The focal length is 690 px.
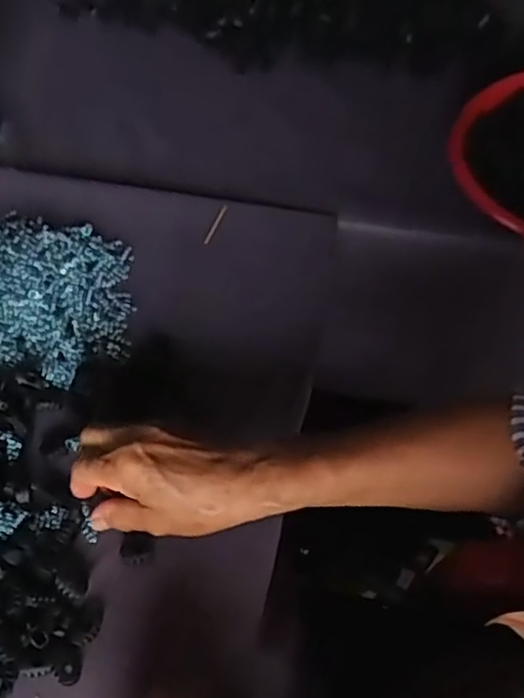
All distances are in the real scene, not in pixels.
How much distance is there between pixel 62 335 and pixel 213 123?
0.951ft

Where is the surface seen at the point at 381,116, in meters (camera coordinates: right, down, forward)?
(0.102, -0.209, 0.747)

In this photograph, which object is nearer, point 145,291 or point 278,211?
point 145,291

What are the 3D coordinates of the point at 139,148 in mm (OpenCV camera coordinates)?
(-120, -178, 679)

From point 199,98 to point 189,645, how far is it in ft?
1.750

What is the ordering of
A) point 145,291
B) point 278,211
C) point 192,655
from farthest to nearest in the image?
1. point 278,211
2. point 145,291
3. point 192,655

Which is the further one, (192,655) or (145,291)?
(145,291)

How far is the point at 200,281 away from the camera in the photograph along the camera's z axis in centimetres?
60.5

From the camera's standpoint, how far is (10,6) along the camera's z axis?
2.744 feet

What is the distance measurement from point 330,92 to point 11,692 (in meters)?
0.634

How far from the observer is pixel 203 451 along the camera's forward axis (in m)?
0.402

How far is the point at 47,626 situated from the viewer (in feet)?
1.262

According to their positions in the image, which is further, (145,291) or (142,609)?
(145,291)

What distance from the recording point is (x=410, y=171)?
2.264 feet

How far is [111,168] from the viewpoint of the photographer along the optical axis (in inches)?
26.58

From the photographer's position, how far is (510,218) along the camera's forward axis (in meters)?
0.644

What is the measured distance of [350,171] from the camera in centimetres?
68.6

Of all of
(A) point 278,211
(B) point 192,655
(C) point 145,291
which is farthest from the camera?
(A) point 278,211

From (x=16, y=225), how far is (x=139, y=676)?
0.385 metres

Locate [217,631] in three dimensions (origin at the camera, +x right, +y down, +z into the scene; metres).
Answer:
(-0.028, 0.179, 0.412)

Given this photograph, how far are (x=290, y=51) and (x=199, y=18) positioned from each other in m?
0.115

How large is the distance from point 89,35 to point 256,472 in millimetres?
609

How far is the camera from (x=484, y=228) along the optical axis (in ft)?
2.129
